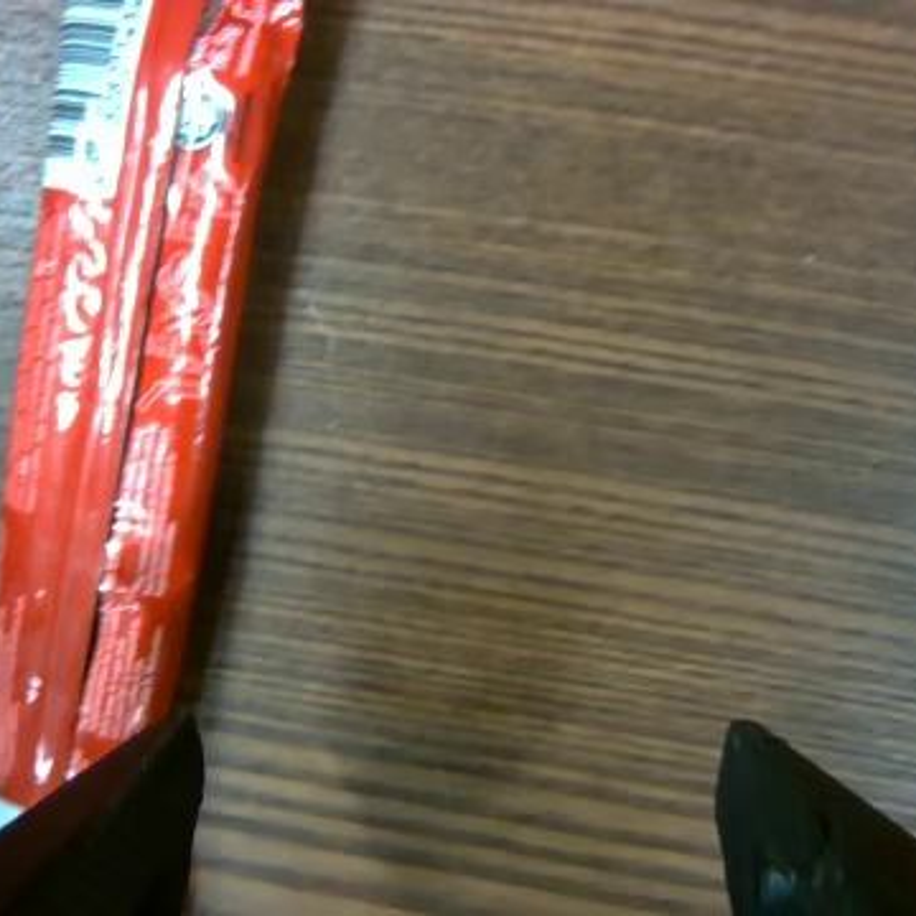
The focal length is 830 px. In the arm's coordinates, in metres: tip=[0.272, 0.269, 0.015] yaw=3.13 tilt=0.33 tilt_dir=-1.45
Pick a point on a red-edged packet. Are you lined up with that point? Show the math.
Red-edged packet: at (169, 110)
Where the gripper would land: (465, 680)
Offset right in the picture ≈ -0.037 m
Offset up in the picture ≈ 0.077 m
Picture right, in the arm's axes = (cos(yaw), sin(yaw)) = (cos(3.13), sin(3.13)) = (-1.000, 0.012)
Picture up, in the arm's axes = (-sin(yaw), cos(yaw)) = (-0.012, -1.000)
Move = offset right * picture right + offset up * picture up = -0.037 * (-1.000, 0.012) + 0.077 * (-0.012, -1.000) = (0.036, -0.077) m
Target = tip + move = (0.272, 0.269) + (0.036, -0.077) = (0.308, 0.192) m
Length of the move = sqrt(0.036^2 + (-0.077)^2) = 0.085 m
Lined up (within 0.02 m)? 0.085 >= 0.02, so no
